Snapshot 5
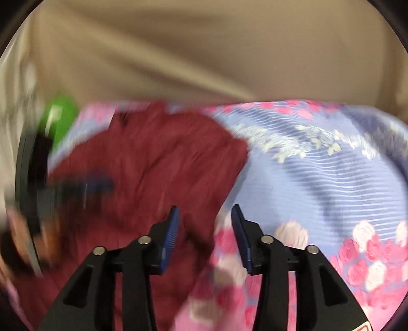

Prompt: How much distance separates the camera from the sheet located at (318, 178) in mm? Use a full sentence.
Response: The image puts the sheet located at (318, 178) at a depth of 180 mm.

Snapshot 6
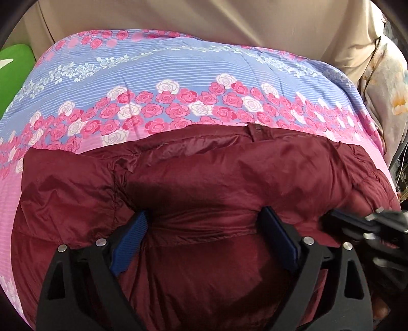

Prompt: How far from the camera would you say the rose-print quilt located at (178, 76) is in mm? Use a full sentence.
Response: The rose-print quilt located at (178, 76) lies at roughly 241 mm from the camera.

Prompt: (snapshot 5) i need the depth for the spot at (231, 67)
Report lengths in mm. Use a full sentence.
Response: Relative to the camera, the spot at (231, 67) sits at a depth of 256 mm.

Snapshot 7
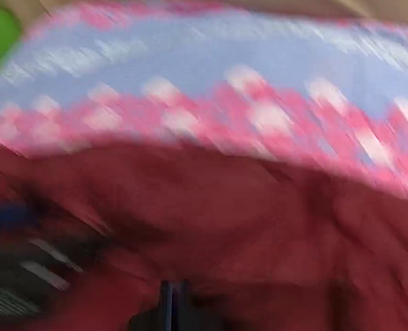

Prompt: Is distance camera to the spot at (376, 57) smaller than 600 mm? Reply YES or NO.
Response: YES

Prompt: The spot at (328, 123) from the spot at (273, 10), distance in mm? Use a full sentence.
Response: The distance of the spot at (328, 123) from the spot at (273, 10) is about 309 mm.

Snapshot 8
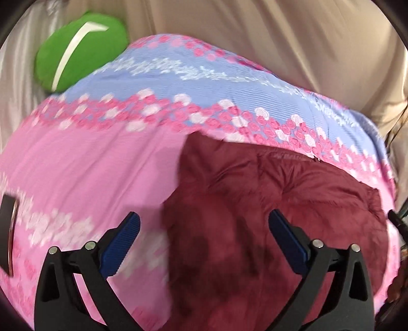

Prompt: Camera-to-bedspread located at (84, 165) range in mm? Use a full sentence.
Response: The camera is separated from the bedspread located at (84, 165) by 196 mm.

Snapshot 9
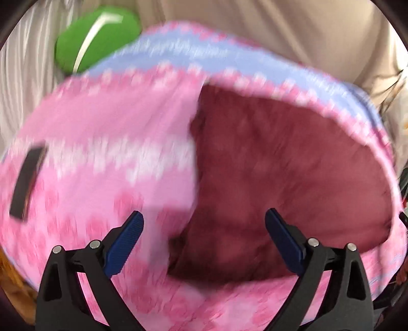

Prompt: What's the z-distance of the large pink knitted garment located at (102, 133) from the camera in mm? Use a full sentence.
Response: The range from the camera to the large pink knitted garment located at (102, 133) is 219 mm.

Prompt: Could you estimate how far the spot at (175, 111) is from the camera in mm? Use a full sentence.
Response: In camera coordinates, the spot at (175, 111) has a depth of 268 mm.

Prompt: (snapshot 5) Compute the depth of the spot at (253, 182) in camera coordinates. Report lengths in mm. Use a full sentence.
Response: The depth at the spot at (253, 182) is 219 mm.

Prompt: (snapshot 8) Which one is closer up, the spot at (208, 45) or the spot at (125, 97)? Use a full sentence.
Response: Measured from the camera, the closer of the spot at (208, 45) and the spot at (125, 97) is the spot at (125, 97).

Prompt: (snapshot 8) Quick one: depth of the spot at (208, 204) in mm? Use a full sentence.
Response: The camera is separated from the spot at (208, 204) by 164 mm.

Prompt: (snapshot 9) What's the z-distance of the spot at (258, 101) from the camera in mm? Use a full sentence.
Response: The distance between the lens and the spot at (258, 101) is 252 mm.

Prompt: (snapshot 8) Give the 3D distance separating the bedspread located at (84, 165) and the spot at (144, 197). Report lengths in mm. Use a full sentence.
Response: The distance from the bedspread located at (84, 165) to the spot at (144, 197) is 121 mm.

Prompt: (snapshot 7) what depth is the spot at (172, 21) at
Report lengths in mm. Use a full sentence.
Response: The camera's distance to the spot at (172, 21) comes out to 446 mm.

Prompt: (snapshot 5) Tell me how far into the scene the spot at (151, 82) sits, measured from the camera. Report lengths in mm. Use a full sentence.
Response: The camera sees the spot at (151, 82) at a depth of 339 mm.

